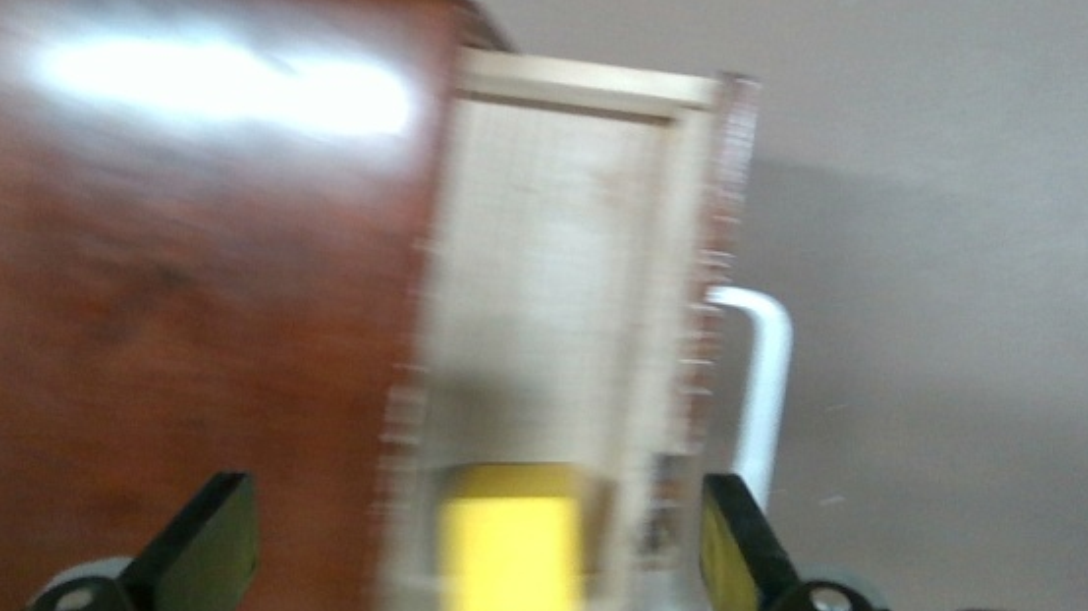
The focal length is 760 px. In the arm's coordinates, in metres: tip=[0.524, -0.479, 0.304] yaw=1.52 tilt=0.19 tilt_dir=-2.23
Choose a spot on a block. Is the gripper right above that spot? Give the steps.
Block: at (513, 539)
Where the gripper would land: (563, 376)
Gap right in the image ≈ -0.016 m
Gap up in the image ≈ -0.056 m
Image right, in the arm's axes = (cos(yaw), sin(yaw)) = (cos(1.52), sin(1.52)) = (0.051, 0.999)
Image up, in the arm's axes = (-sin(yaw), cos(yaw)) = (-0.999, 0.051)
Move = gap right × image right + gap up × image up = -0.016 × (0.051, 0.999) + (-0.056) × (-0.999, 0.051) = (0.055, -0.019) m
Goal = tip + move = (0.524, -0.479) + (0.055, -0.019) = (0.579, -0.498) m
Distance to move = √(0.055² + (-0.019)²) = 0.058 m
Lined up (within 0.02 m)? 0.058 ≥ 0.02, so no
